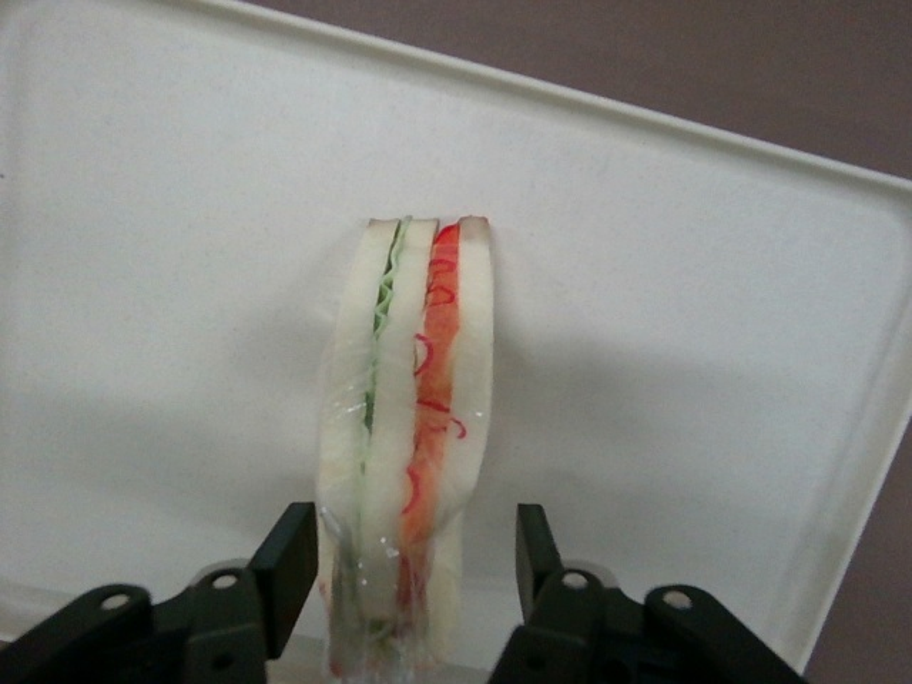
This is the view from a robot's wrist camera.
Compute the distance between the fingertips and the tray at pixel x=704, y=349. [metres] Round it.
0.14
